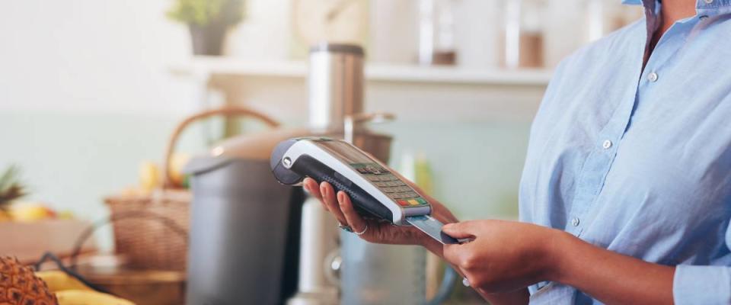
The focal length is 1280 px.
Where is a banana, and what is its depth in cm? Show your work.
Position in the image: (60, 280)
Edges: (36, 274), (90, 289)
Size in the image = √((90 − 36)² + (289 − 274)²) = 56 px
True size ≈ 7.4 cm
Distance from the camera = focal length × true size ÷ size in the image = 1280 × 7.4 ÷ 56 = 169.1 cm
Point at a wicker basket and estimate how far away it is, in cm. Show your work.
Position in the image: (161, 210)
Edges: (129, 262), (228, 107)
Size in the image = √((228 − 129)² + (262 − 107)²) = 184 px
True size ≈ 35.1 cm
Distance from the camera = focal length × true size ÷ size in the image = 1280 × 35.1 ÷ 184 = 244.2 cm
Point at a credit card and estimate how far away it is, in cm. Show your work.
Position in the image: (432, 228)
Edges: (408, 216), (461, 242)
Size in the image = √((461 − 408)² + (242 − 216)²) = 59 px
True size ≈ 6.0 cm
Distance from the camera = focal length × true size ÷ size in the image = 1280 × 6.0 ÷ 59 = 130.2 cm
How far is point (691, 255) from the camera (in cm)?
131.7
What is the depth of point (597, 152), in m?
1.396
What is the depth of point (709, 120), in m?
1.288
